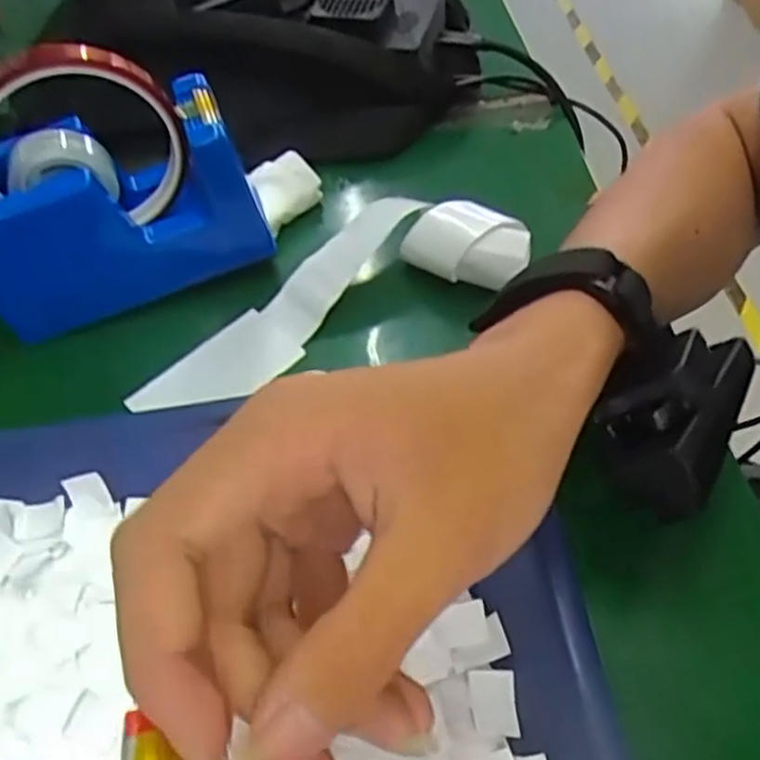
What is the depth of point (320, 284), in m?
0.342
